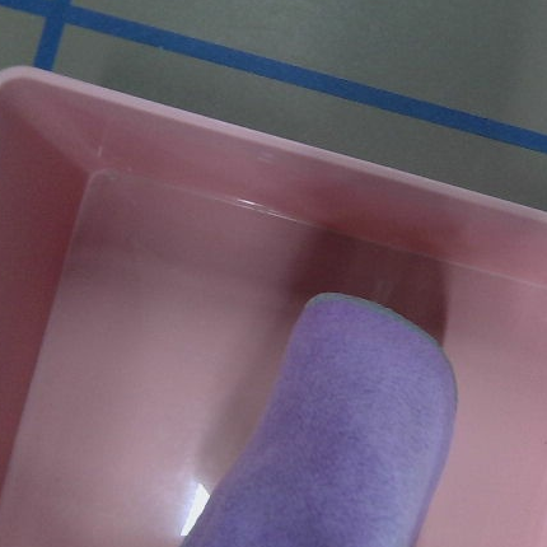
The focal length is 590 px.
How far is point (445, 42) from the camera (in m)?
0.326
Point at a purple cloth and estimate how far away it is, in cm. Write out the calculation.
Pixel: (332, 480)
Opposite edges: (246, 448), (415, 543)
Apparent size = √((415 - 246)² + (543 - 448)²) = 194 px
Actual size ≈ 7.0 cm
Depth = focal length · actual size / apparent size = 590 · 7.0 / 194 = 21.3 cm
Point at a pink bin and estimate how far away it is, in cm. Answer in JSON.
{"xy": [15, 251], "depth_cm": 25.2}
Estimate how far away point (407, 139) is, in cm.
32.3
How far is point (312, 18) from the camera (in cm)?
32.1
